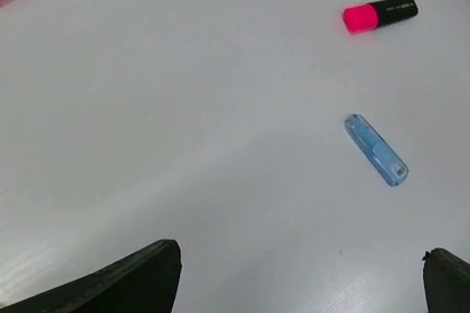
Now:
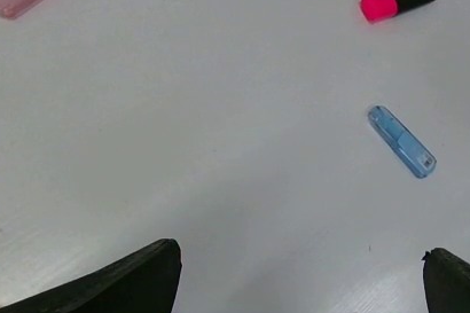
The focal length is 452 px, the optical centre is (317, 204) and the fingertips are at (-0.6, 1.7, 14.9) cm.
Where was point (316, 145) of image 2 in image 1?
[294, 148]
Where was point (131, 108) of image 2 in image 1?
[113, 102]
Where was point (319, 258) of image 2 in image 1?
[292, 259]
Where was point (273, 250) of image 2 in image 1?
[249, 249]
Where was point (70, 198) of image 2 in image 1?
[47, 189]
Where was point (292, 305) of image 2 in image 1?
[264, 303]
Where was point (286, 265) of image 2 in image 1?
[261, 264]
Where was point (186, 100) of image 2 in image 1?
[168, 97]
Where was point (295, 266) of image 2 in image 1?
[268, 265]
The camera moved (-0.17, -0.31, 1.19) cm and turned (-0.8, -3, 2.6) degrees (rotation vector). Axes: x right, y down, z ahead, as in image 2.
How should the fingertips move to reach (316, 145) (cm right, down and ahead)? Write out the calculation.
Same point in image 1: (294, 148)
Lens distortion: small
Corrected for the turn = (294, 148) rotated by (0.8, 3, -2.6) degrees = (315, 142)
Shift in y = 142 - 145 = -3 px, too small to triangulate
Estimated depth: about 40.4 cm
Right of the camera = (x - centre x) * depth / focal length = (316 - 317) * 40.4 / 452 = -0.1 cm
Down from the camera = (y - centre y) * depth / focal length = (145 - 204) * 40.4 / 452 = -5.3 cm
From the fingertips = (right, down, depth) - fingertips = (-0.1, -5.3, 40.4) - (-0.6, 1.7, 14.9) = (0.5, -7.0, 25.5) cm
Between the fingers? no
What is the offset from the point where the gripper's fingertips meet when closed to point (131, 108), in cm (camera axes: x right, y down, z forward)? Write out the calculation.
Same point in image 1: (113, 102)
Lens distortion: small
Corrected for the turn = (113, 102) rotated by (0.8, 3, -2.6) degrees = (136, 106)
Shift in x = 136 - 131 = 5 px, too small to triangulate
Estimated depth: about 33.9 cm
Right of the camera: about -14.1 cm
Down from the camera: about -7.3 cm
From the fingertips = (right, down, depth) - fingertips = (-14.1, -7.3, 33.9) - (-0.6, 1.7, 14.9) = (-13.5, -9.0, 19.0) cm
Between the fingers? no
